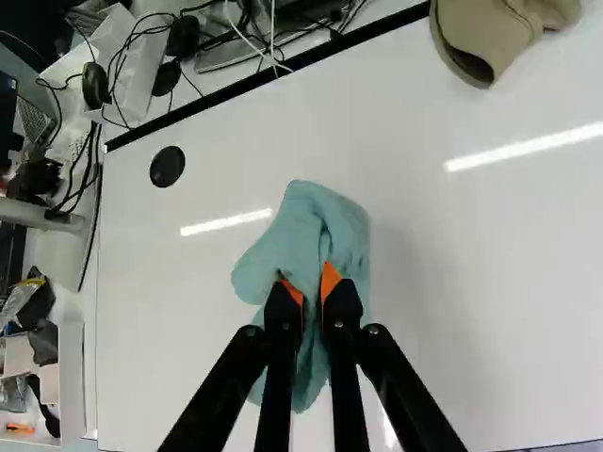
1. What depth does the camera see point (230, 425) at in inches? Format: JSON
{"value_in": 4}
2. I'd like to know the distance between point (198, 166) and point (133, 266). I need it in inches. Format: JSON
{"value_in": 9}
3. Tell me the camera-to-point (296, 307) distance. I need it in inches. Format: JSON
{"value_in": 5}
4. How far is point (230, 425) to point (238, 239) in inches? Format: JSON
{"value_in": 12}
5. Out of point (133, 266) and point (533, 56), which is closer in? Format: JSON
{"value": "point (533, 56)"}
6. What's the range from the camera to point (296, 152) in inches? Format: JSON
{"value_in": 15}
